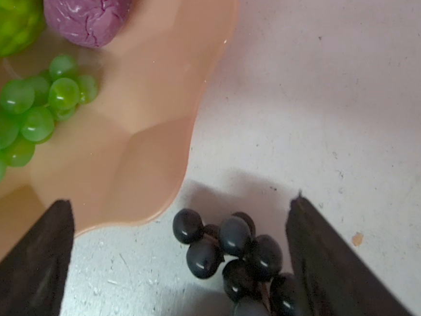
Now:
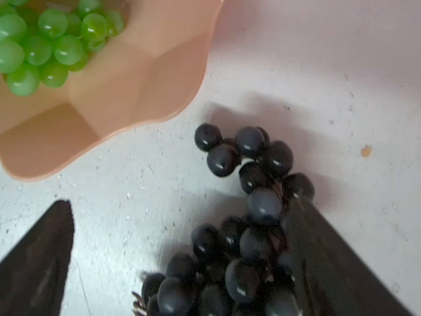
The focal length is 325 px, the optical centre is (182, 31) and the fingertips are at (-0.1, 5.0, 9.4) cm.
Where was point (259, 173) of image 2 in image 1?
[245, 275]
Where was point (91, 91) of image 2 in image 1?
[55, 173]
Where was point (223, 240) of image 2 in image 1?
out of view
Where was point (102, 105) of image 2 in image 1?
[69, 191]
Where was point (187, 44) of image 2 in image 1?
[168, 123]
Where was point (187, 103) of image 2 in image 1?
[168, 201]
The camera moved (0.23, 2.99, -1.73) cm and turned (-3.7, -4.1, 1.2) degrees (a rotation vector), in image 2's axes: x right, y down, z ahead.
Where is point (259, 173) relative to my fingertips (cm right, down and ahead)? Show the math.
Same point in image 1: (245, 275)
Lens distortion: small
Corrected for the turn = (245, 275) rotated by (3.7, 4.1, -1.2) degrees = (271, 246)
Parallax in y = 246 - 173 = 73 px
Pixels from centre = 246 - 31 = 215 px
Depth = (focal length * move down - pixels from centre * move ahead) / parallax = (325 * 2.99 - 215 * (-1.73)) / 73 = (971.75 - (-371.95)) / 73 = 1343.7 / 73 = 18.4 cm
Right of the camera ≈ 4.4 cm
Down from the camera ≈ 7.5 cm
Offset = (right, down, depth) - fingertips = (4.4, 7.5, 18.4) - (-0.1, 5.0, 9.4) = (4.5, 2.5, 9.0) cm
Would the fingertips close on that exact spot? no
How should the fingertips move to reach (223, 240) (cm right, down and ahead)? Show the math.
Same point in image 1: out of view, so can't triangulate
Depth ≈ 19.4 cm
Right of the camera ≈ 2.5 cm
Down from the camera ≈ 11.7 cm
Offset = (right, down, depth) - fingertips = (2.5, 11.7, 19.4) - (-0.1, 5.0, 9.4) = (2.6, 6.7, 10.0) cm
Would the fingertips close on that exact spot? no
